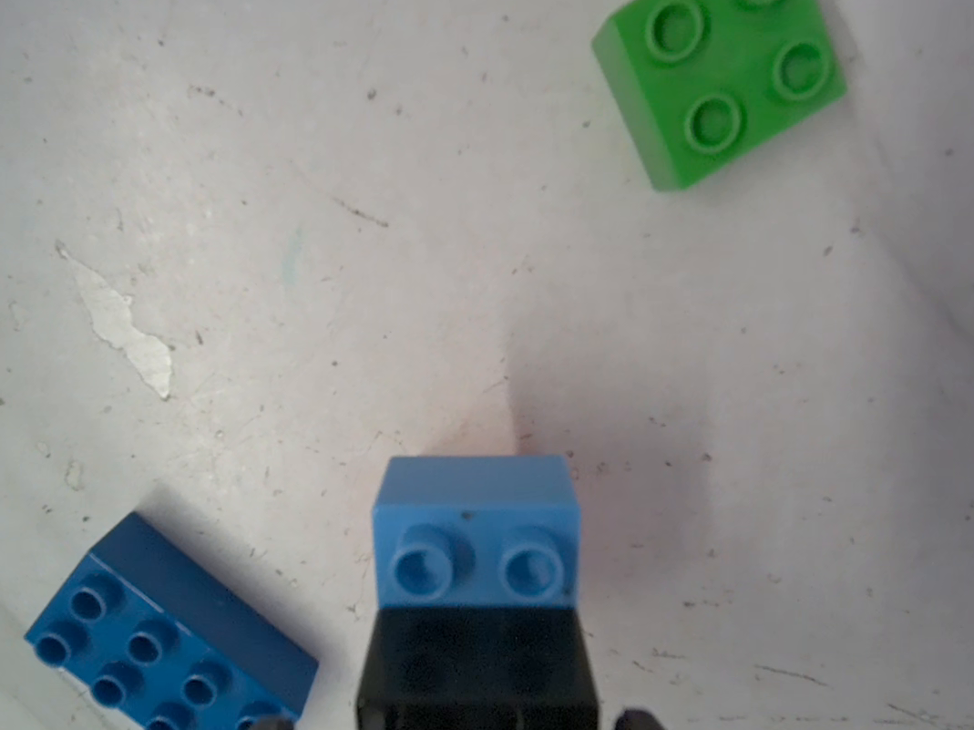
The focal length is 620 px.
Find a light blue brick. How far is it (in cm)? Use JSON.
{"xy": [472, 520], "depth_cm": 9.4}
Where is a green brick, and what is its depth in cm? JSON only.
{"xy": [715, 54], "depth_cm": 10.8}
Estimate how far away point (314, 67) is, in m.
0.13
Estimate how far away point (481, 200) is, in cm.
13.4
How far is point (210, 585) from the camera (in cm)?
16.2
